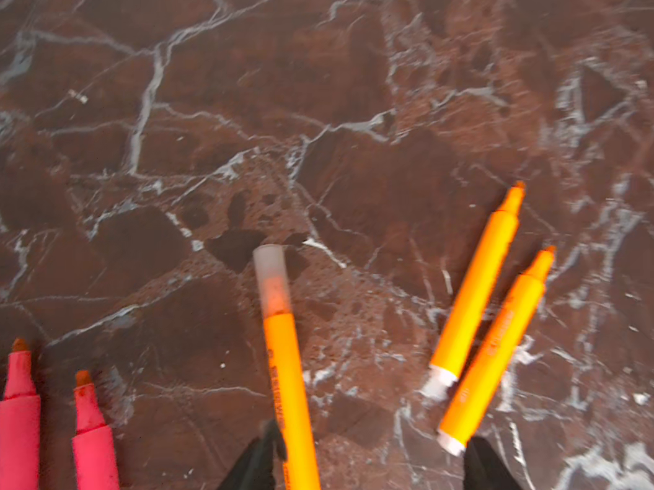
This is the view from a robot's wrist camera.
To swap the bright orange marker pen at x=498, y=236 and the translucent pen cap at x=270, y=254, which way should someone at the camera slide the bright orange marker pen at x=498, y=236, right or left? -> left
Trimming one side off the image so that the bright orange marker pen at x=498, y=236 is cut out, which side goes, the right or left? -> right
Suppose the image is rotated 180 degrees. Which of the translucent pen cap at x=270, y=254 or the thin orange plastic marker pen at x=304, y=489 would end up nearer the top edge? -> the thin orange plastic marker pen
